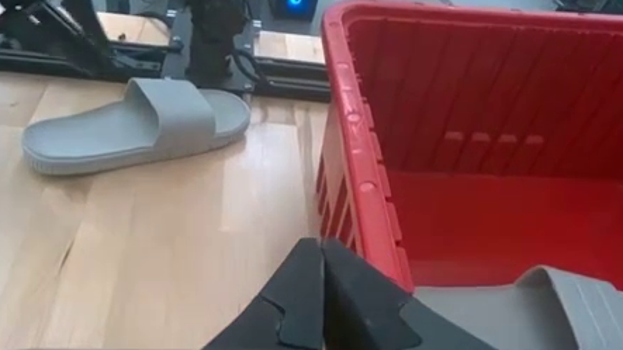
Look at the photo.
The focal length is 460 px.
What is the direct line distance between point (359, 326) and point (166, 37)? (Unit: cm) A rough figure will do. 73 centimetres.
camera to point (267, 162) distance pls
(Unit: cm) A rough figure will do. 56 centimetres.
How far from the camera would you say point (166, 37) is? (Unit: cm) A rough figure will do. 71 centimetres.
